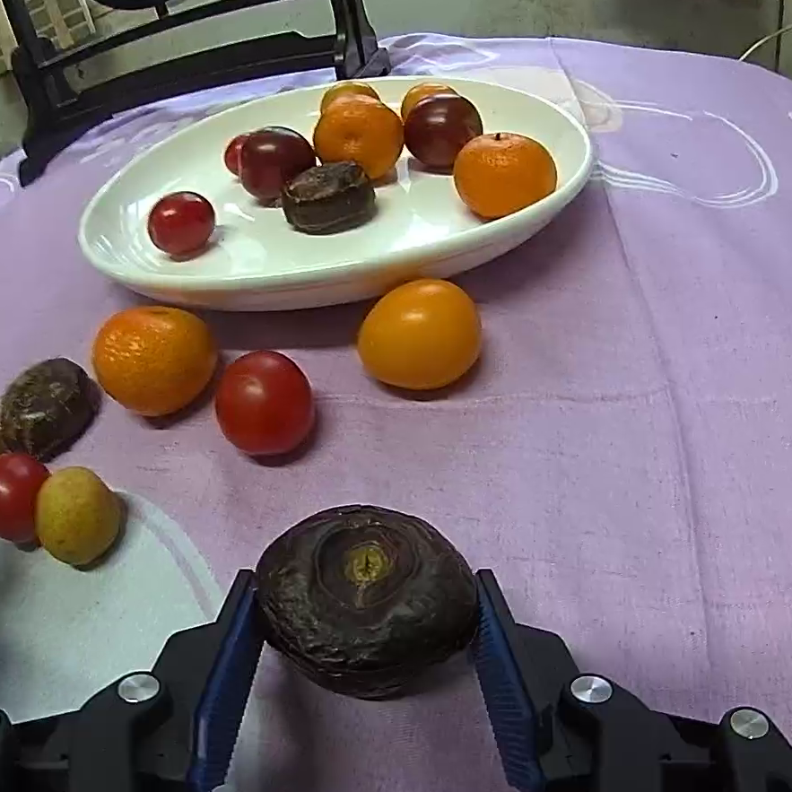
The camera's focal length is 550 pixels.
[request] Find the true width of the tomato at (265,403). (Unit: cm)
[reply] 3.0 cm
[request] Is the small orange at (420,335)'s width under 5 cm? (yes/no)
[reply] yes
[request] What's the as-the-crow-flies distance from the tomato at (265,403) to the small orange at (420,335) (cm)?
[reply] 4.9 cm
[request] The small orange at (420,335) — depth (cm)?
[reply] 16.0 cm
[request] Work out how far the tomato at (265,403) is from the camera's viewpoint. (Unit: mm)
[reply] 157 mm
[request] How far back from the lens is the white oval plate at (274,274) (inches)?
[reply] 6.5 in
